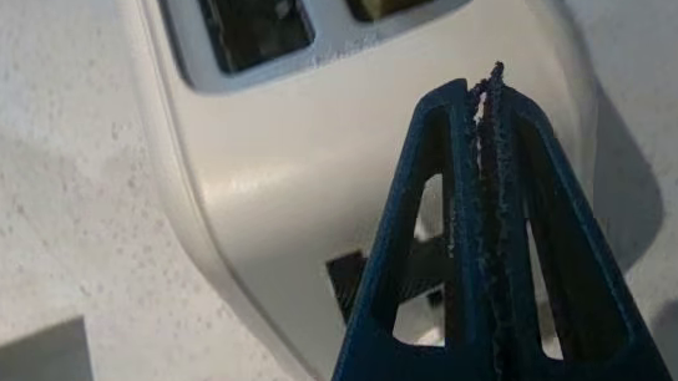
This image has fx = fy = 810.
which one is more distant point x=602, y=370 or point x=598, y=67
Point x=598, y=67 is deeper.
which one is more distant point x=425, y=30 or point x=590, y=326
Point x=425, y=30 is deeper.
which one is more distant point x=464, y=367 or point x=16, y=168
Point x=16, y=168 is deeper.
